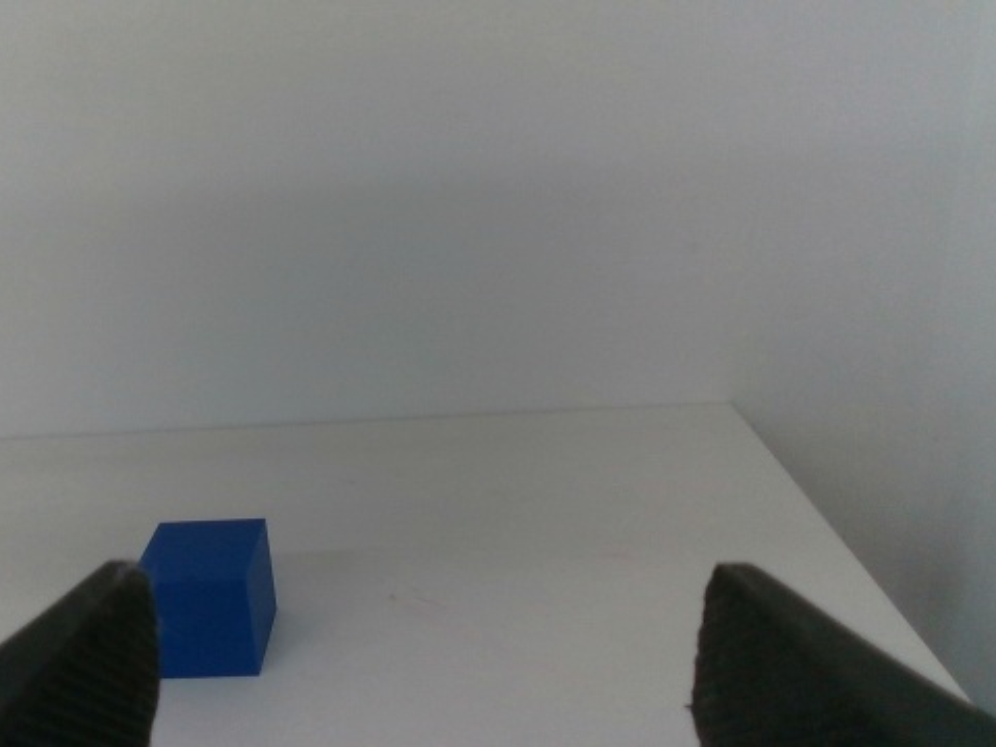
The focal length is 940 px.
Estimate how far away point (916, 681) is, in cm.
8.7
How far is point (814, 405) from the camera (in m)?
0.66
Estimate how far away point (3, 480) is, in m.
0.62
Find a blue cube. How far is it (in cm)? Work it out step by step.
Pixel: (210, 598)
Edge pixels: (205, 522), (214, 677)
Size in the image = sqrt((214 - 205)**2 + (677 - 522)**2) = 155 px
Physical size ~ 6.8 cm
Distance = focal length * physical size / size in the image = 940 * 6.8 / 155 = 41.2 cm
